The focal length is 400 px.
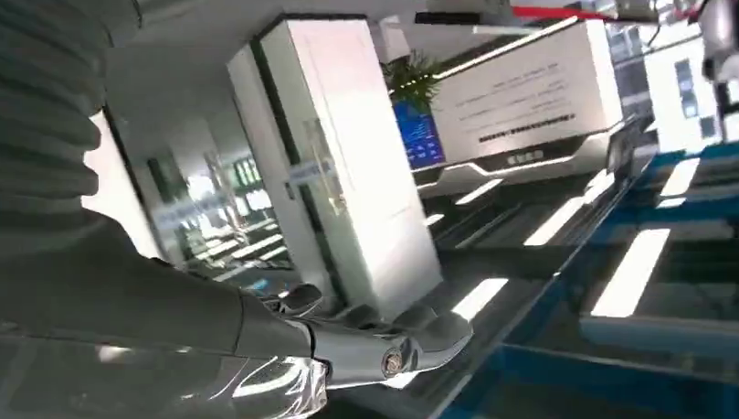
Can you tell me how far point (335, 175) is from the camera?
3242mm

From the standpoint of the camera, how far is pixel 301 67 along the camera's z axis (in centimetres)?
315.1

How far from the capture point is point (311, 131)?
3.26m

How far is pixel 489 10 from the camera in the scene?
122.2 cm

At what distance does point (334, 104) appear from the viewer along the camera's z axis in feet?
11.12
